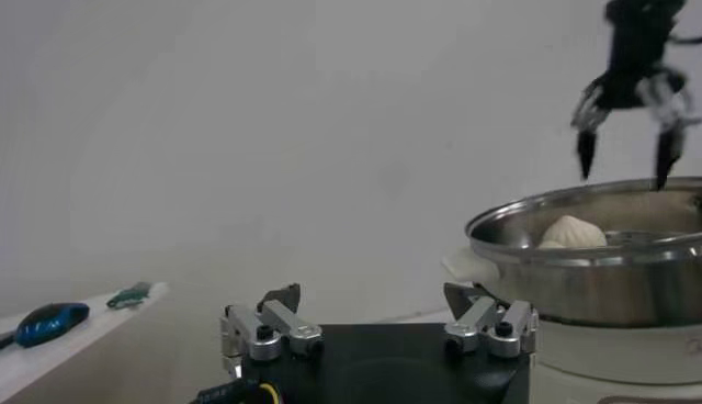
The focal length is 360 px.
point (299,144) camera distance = 67 cm.
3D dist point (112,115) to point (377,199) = 50 cm.
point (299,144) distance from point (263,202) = 13 cm.
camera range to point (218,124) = 65 cm.
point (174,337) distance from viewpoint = 71 cm.
